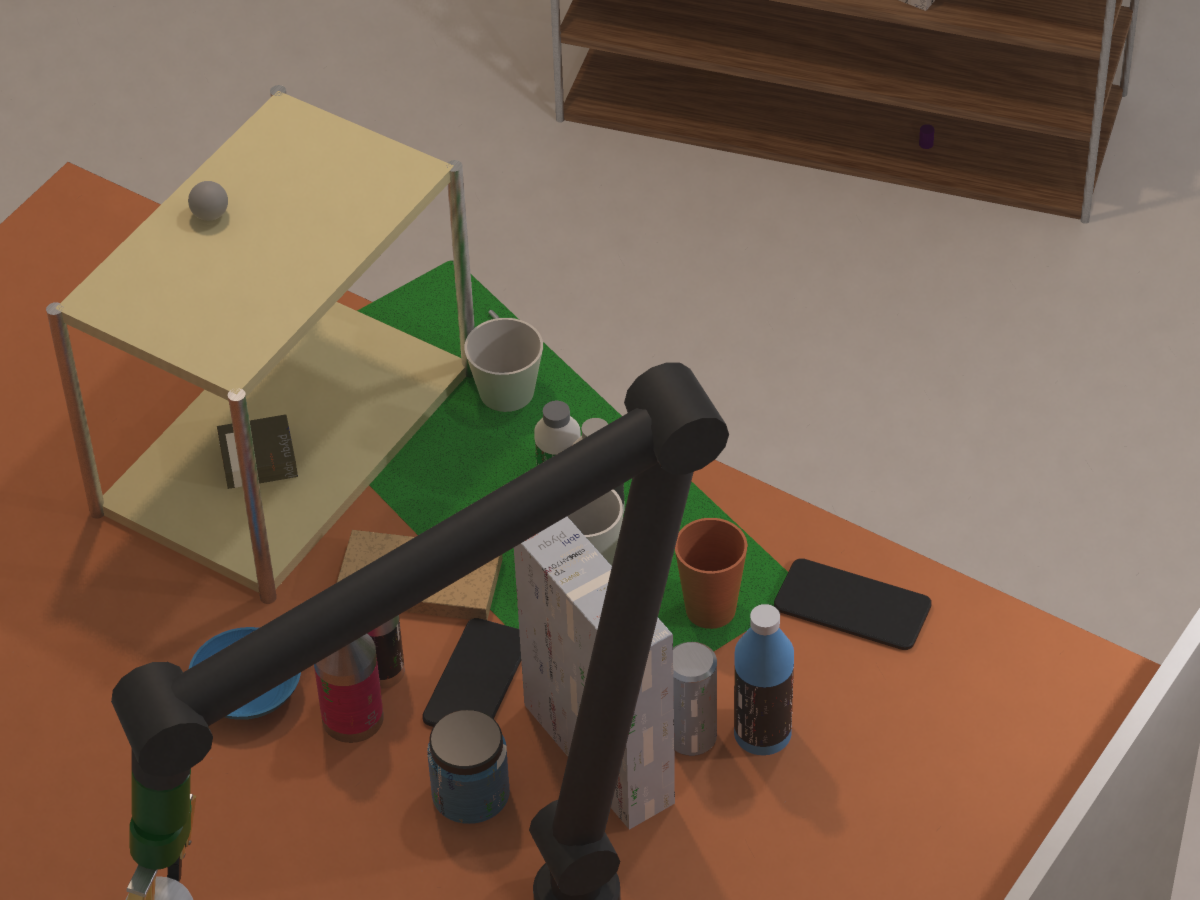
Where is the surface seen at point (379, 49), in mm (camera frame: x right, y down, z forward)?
(-348, -632, 5169)

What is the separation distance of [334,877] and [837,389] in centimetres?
152.8

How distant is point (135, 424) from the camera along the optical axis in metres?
3.786

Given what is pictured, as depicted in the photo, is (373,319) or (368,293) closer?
(373,319)

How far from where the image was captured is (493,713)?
3484 millimetres

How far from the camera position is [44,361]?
385.7 cm

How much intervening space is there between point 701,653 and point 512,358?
57.8 centimetres

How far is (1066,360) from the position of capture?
468.5 cm

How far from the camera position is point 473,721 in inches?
132.41

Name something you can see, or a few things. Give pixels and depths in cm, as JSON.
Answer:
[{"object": "cup", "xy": [504, 362], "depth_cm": 381.3}]

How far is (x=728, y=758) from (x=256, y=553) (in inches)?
21.92

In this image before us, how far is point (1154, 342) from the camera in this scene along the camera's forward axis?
470.4 cm

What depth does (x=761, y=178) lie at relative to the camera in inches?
194.94

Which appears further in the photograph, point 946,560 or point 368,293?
point 368,293

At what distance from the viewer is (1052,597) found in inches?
173.01

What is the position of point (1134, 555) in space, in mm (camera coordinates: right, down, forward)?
(724, 143, 4440)

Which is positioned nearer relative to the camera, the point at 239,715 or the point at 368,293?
the point at 239,715

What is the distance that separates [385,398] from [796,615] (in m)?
0.562
